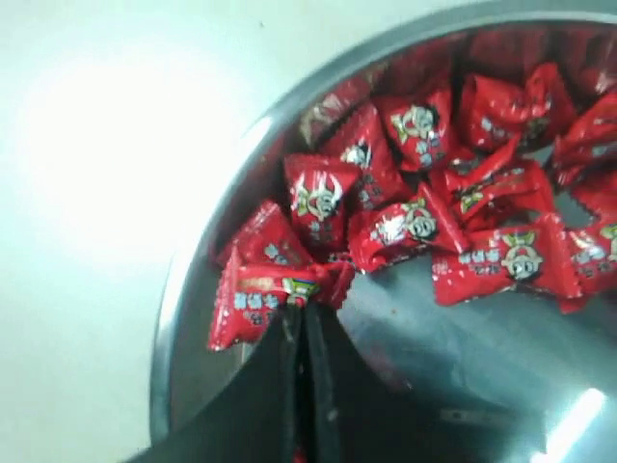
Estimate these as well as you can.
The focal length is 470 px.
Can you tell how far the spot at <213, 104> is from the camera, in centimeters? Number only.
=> 21.2
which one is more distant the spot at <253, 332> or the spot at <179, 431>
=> spot at <253, 332>
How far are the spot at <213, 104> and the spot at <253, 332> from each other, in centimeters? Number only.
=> 12.3
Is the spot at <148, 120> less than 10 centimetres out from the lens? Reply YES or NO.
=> NO
